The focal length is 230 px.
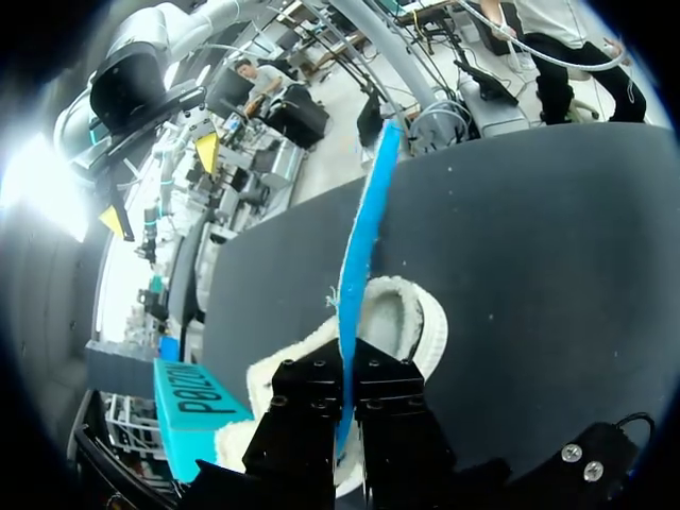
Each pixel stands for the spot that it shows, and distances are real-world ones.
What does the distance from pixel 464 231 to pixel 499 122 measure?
0.785 metres

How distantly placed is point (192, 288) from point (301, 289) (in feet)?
3.459

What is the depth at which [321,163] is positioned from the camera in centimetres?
183.1

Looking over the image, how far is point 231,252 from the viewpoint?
0.539 metres

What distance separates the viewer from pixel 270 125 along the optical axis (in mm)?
1784

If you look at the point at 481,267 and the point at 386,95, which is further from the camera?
the point at 386,95

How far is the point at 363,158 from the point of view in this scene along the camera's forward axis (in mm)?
973

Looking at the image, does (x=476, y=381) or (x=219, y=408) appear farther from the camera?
(x=219, y=408)

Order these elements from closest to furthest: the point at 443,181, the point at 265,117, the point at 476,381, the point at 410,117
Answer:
the point at 476,381 < the point at 443,181 < the point at 410,117 < the point at 265,117

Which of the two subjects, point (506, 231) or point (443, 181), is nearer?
point (506, 231)

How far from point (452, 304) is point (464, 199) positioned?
3.81 inches

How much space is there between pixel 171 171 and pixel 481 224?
1.553 meters

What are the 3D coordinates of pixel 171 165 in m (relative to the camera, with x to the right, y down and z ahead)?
(-1.077, -0.597, 0.964)

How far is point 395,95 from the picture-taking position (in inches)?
58.67

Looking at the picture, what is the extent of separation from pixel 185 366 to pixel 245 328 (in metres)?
0.308

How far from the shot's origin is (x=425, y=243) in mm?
198

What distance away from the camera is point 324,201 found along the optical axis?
1.059ft

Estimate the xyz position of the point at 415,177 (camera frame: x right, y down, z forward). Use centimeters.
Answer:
(7.5, -9.2, 22.5)

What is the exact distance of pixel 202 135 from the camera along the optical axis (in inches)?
5.14

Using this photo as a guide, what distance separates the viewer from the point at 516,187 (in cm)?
14.9

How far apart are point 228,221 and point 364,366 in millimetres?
3324

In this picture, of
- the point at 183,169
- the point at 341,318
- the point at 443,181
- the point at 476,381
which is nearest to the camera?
the point at 341,318

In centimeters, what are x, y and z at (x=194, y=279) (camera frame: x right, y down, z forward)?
(-82.7, 9.4, 101.6)
